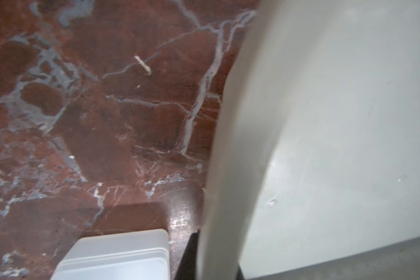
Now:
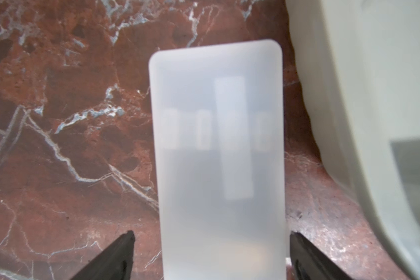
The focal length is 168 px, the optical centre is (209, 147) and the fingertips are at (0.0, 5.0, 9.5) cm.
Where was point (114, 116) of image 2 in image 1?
[17, 276]
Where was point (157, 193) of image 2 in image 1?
out of view
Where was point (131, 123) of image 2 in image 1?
[39, 279]
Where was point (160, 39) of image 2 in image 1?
[63, 212]
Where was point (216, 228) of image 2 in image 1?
out of view
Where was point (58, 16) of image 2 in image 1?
out of view
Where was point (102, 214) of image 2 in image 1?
out of view
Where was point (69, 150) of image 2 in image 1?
out of view
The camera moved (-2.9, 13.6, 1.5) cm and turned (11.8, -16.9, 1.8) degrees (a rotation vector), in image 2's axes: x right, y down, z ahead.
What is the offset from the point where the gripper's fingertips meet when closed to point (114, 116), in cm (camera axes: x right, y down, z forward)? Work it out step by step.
In image 1: (17, 276)
Lens distortion: small
Without the rotation = (17, 276) rotated by (-11.8, 16.9, -1.8) degrees = (87, 302)
Shift in y = 302 - 116 = 186 px
Pixels from centre = 302 - 147 = 155 px
Depth = (focal length * move down - pixels from centre * move ahead) / shift = (168 * 13.6 - 155 * 1.5) / 186 = (2284.8 - 232.5) / 186 = 2052.3 / 186 = 11.0 cm
Right of the camera ≈ -6.3 cm
Down from the camera ≈ -1.8 cm
Offset = (right, down, depth) - fingertips = (-6.3, -1.8, 11.0) - (0.0, 5.0, 9.5) = (-6.3, -6.8, 1.5) cm
Between the fingers? no
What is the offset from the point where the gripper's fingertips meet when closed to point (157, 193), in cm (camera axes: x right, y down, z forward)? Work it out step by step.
In image 1: out of view, so can't triangulate
Depth ≈ 11.8 cm
Right of the camera = (x - centre x) * depth / focal length = (157 - 209) * 11.8 / 168 = -3.7 cm
Down from the camera = (y - centre y) * depth / focal length = (193 - 147) * 11.8 / 168 = 3.2 cm
Offset = (right, down, depth) - fingertips = (-3.7, 3.2, 11.8) - (0.0, 5.0, 9.5) = (-3.7, -1.8, 2.3) cm
Between the fingers? no
